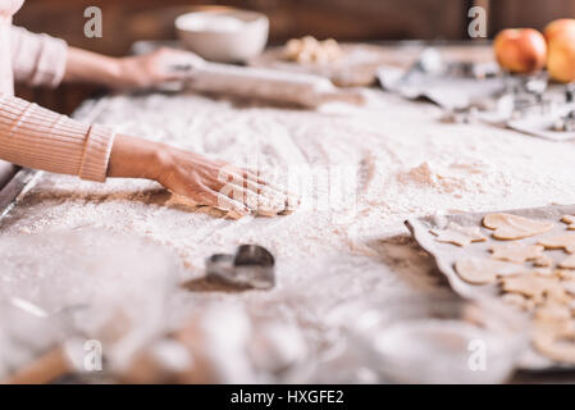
how long the cut-out cookie at 485,269 in real life
(in inches) Digits only.

2.9

what length is the metal cookie cutter at 243,268
(in inches) Digits only.

2.8

Need to know the nearer one: the metal cookie cutter at 243,268 or the white bowl at 223,33.

metal cookie cutter

So how long's the white bowl at 223,33 (inches)? Digits only.

6.4

